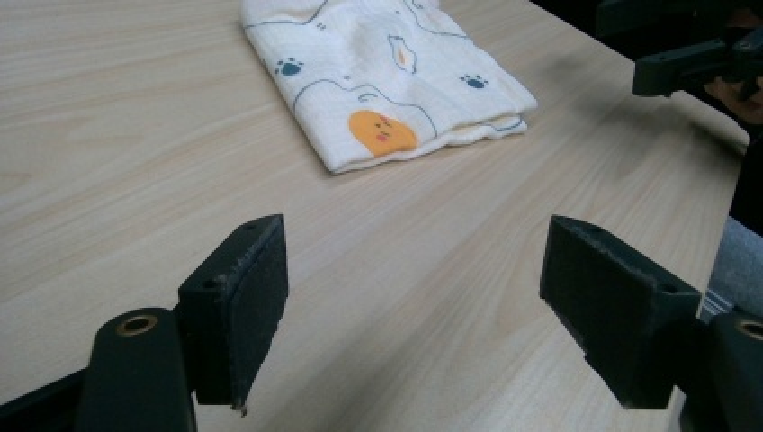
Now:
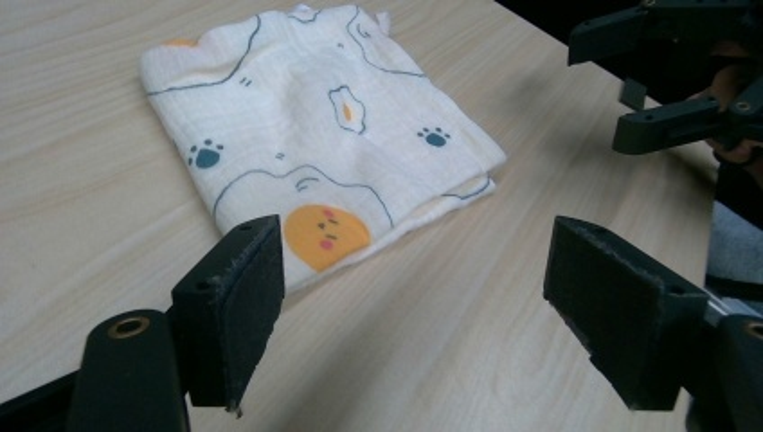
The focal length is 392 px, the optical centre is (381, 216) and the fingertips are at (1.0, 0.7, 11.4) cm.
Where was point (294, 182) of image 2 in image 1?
[357, 95]
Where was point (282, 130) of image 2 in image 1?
[348, 61]
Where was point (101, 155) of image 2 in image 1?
[208, 65]
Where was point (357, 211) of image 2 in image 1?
[407, 121]
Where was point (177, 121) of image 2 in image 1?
[267, 44]
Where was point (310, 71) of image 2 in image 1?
[374, 21]
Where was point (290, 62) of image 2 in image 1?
[358, 15]
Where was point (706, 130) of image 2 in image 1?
[714, 68]
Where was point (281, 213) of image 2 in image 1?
[346, 111]
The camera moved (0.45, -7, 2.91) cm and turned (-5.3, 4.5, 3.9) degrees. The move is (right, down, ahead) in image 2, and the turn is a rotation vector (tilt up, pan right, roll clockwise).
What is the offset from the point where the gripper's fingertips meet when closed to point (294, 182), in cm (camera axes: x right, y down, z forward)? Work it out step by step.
Match in image 1: (357, 95)
Lens distortion: small
Corrected for the turn = (357, 95) rotated by (5.3, -4.5, -3.9) degrees = (315, 56)
Parallax in y = 56 - 182 = -126 px
Pixels from centre = 56 - 216 = -160 px
Depth = (focal length · move down - pixels from centre · move ahead) / parallax = (392 · (-7) - (-160) · 2.91) / (-126) = (-2744 - (-465.6)) / (-126) = -2278.4 / (-126) = 18.1 cm
Right of the camera = (x - centre x) · depth / focal length = (294 - 381) · 18.1 / 392 = -4.0 cm
Down from the camera = (y - centre y) · depth / focal length = (182 - 216) · 18.1 / 392 = -1.6 cm
From the fingertips = (right, down, depth) - fingertips = (-4.0, -1.6, 18.1) - (1.0, 0.7, 11.4) = (-5.0, -2.3, 6.7) cm
Is that point where the fingertips would close? no
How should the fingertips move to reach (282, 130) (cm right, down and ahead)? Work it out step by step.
Match in image 1: (348, 61)
Lens distortion: small
Corrected for the turn = (348, 61) rotated by (5.3, -4.5, -3.9) degrees = (302, 19)
Parallax in y = 19 - 130 = -111 px
Pixels from centre = 19 - 216 = -197 px
Depth = (focal length · move down - pixels from centre · move ahead) / parallax = (392 · (-7) - (-197) · 2.91) / (-111) = (-2744 - (-573.27)) / (-111) = -2170.73 / (-111) = 19.6 cm
Right of the camera = (x - centre x) · depth / focal length = (282 - 381) · 19.6 / 392 = -5.0 cm
Down from the camera = (y - centre y) · depth / focal length = (130 - 216) · 19.6 / 392 = -4.3 cm
From the fingertips = (right, down, depth) - fingertips = (-5.0, -4.3, 19.6) - (1.0, 0.7, 11.4) = (-6.0, -5.0, 8.2) cm
Is that point where the fingertips would close? no
